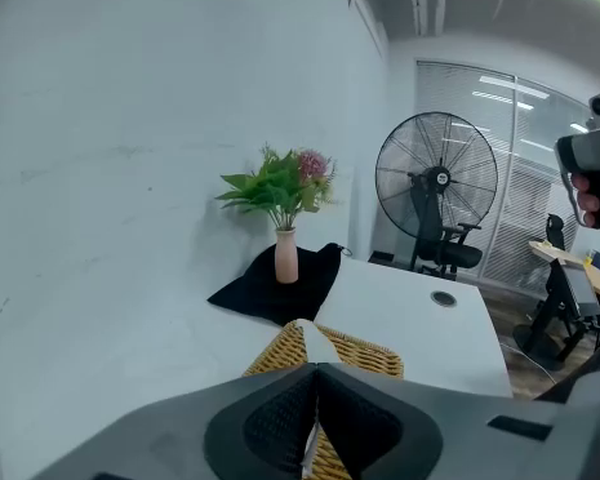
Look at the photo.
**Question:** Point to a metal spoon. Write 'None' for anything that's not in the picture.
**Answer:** None

**Question:** What distance separates the surface at (208,174) from the camera? No need to be exact. Tell me briefly.
**Answer:** The scene depth at the surface at (208,174) is 365 mm.

**Question:** what is distance of the surface at (336,136) to the camera
No need to be exact. Tell me briefly.
**Answer:** The depth of the surface at (336,136) is 832 mm.

**Question:** Locate the box with one point. Write 'None' for anything that's not in the picture.
**Answer:** (360,356)

